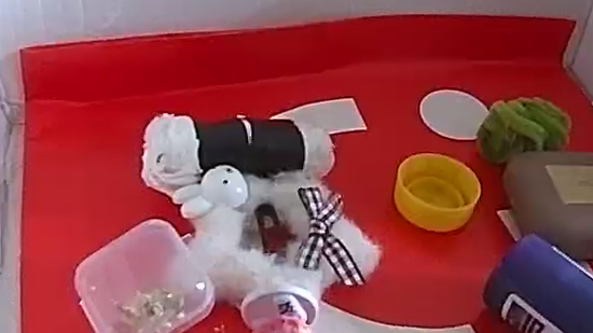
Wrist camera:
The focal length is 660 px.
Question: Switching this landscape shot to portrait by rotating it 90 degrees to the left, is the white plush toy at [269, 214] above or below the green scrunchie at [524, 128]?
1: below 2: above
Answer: 1

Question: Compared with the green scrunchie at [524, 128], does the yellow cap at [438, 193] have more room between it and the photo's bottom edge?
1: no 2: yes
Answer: 1

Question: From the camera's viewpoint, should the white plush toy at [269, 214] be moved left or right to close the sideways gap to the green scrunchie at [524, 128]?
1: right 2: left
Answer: 1

